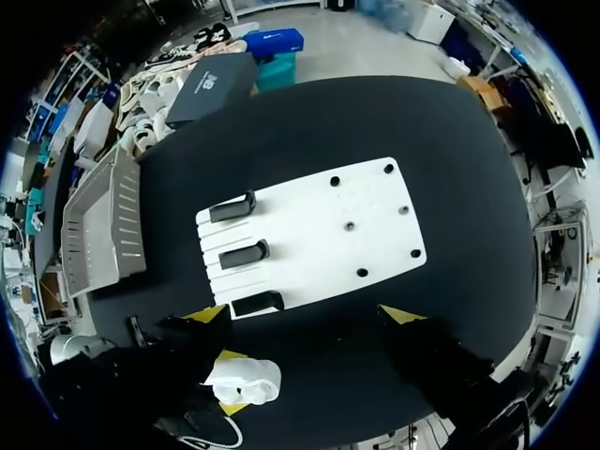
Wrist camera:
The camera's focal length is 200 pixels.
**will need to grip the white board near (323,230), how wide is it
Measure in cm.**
Roughly 15.9 centimetres

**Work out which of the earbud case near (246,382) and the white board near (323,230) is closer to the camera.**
The earbud case

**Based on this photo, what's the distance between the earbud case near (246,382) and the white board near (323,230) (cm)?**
Roughly 19.1 centimetres

